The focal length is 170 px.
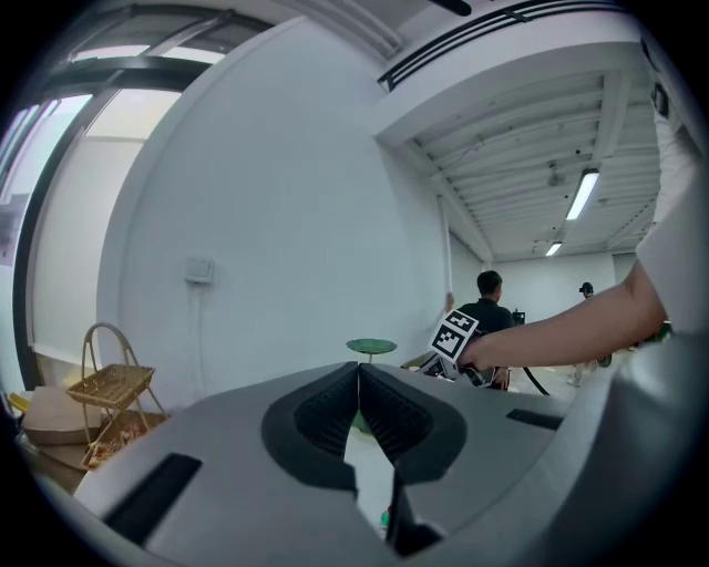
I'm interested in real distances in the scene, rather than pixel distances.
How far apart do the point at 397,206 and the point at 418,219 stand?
1.030 ft

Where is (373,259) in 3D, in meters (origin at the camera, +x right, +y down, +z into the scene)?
(0.097, -0.125, 0.953)

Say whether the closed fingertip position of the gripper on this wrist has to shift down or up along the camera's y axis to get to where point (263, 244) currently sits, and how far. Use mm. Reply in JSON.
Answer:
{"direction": "up", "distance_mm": 194}

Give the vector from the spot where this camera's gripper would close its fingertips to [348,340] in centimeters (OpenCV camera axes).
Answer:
(-5.0, 24.0, 68.8)

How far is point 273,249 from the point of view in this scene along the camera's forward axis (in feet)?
1.97

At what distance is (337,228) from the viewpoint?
0.80 m

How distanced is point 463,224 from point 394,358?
8.119 ft

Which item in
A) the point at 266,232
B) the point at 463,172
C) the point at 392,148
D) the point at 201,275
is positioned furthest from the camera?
the point at 463,172

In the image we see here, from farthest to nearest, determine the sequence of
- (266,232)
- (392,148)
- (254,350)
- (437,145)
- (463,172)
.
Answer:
(463,172)
(437,145)
(392,148)
(266,232)
(254,350)

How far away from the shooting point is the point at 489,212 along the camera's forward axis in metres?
2.27

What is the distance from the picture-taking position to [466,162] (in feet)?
4.69

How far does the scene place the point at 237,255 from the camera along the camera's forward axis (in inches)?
20.30

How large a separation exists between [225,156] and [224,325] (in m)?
0.64

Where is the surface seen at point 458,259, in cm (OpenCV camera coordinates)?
(177.6, -38.1, 266.9)

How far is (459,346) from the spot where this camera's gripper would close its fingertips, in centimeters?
25.2

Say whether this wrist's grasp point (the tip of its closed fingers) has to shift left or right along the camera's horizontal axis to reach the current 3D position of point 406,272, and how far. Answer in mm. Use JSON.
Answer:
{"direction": "right", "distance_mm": 341}

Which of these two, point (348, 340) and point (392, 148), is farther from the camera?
point (392, 148)

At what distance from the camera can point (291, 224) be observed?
65.1cm

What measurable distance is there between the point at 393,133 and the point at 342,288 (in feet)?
4.02

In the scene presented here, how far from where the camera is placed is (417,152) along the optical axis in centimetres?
128.3

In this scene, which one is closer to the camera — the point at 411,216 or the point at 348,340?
the point at 348,340

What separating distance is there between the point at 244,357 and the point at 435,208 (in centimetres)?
205.1

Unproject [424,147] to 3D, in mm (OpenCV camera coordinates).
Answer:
(680, -1341, 1346)

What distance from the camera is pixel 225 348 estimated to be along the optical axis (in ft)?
1.53

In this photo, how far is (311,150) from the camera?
71.1 centimetres

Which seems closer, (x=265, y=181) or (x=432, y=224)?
(x=265, y=181)

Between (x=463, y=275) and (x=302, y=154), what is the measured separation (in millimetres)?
3187
